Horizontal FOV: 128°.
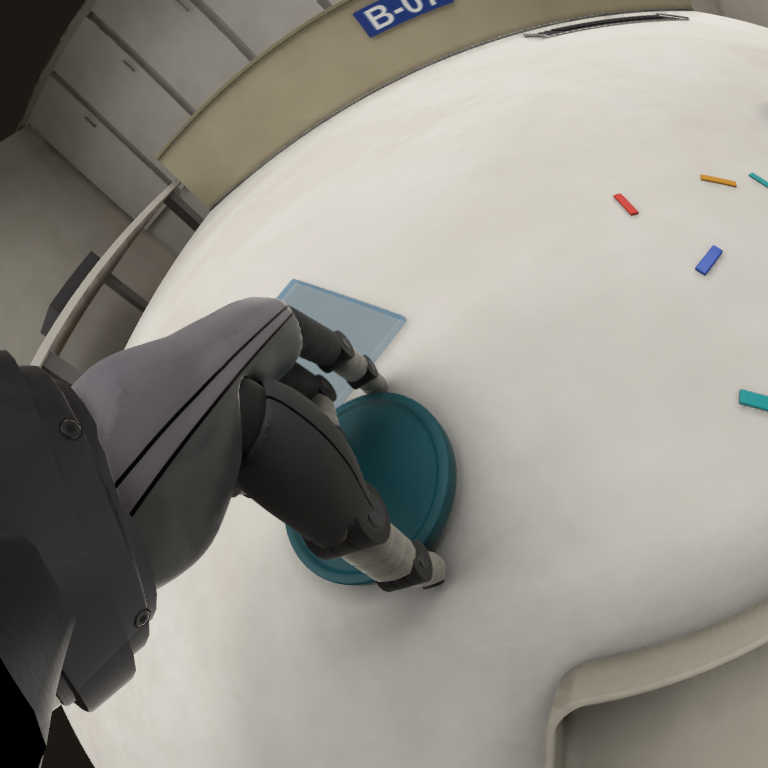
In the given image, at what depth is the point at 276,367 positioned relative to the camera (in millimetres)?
98

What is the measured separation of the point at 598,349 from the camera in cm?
14.3

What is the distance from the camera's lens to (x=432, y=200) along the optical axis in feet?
0.951

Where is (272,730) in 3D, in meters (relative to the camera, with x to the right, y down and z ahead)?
(-0.064, 0.200, 0.117)

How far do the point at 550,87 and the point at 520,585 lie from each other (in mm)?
585

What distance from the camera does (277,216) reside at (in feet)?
1.796

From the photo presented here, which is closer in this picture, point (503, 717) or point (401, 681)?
point (503, 717)

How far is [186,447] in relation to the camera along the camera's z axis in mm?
51

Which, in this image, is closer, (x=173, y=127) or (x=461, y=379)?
(x=461, y=379)

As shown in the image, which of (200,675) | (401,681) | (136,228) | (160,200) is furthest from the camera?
(160,200)

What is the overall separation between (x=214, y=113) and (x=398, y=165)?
1.288 meters

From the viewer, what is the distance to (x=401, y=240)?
10.97 inches

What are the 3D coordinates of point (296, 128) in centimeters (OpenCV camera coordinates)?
(-36.6, -106.9, 112.3)

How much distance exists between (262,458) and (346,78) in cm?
150.1

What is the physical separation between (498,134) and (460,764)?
0.510m

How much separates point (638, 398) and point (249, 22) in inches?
103.32

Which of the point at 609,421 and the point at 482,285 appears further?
the point at 482,285

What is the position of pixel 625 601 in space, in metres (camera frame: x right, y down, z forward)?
(0.090, 0.081, 0.087)

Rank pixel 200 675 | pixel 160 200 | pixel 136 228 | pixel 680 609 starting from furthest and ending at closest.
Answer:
pixel 160 200 > pixel 136 228 > pixel 200 675 > pixel 680 609

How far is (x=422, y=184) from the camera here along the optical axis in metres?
0.319

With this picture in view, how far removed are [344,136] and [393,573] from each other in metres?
0.895

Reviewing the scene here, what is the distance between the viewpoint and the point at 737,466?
8.2cm

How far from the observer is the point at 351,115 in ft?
2.842
